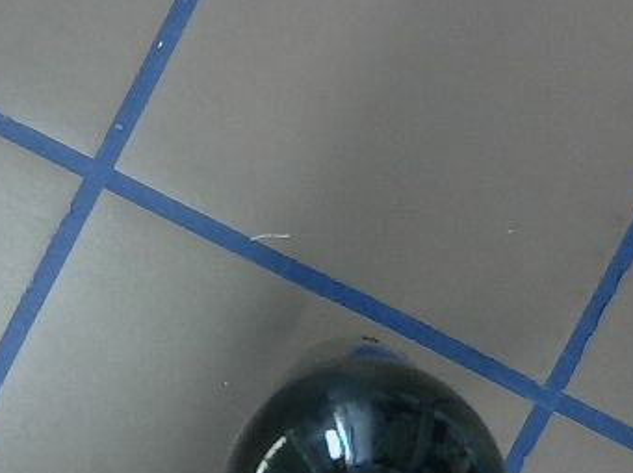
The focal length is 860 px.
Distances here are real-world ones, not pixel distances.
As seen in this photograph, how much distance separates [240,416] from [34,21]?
20.9cm

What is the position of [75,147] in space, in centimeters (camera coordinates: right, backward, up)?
(-11.3, -40.0, 4.2)

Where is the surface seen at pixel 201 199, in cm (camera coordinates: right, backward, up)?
(-5.4, -40.4, 1.7)

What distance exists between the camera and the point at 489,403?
16.33 inches

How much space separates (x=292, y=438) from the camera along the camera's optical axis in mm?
196

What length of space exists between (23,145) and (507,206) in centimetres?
23.0

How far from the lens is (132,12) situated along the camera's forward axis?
0.40 metres

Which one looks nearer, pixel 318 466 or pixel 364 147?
pixel 318 466

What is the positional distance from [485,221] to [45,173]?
20.9 cm

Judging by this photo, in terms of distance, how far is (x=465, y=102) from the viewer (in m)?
0.41

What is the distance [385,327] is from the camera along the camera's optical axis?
1.348 ft

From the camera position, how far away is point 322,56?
1.325 feet

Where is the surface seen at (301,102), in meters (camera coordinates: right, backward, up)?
(-0.007, -0.404, 0.063)

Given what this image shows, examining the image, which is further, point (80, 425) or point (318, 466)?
point (80, 425)

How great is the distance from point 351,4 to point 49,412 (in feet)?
0.79

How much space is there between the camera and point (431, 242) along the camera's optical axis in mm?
410

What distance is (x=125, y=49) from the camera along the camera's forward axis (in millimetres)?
400

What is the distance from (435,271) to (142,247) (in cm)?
14.0

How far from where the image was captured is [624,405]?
1.371 feet

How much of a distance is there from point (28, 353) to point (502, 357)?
0.23m

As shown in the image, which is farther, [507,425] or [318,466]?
[507,425]
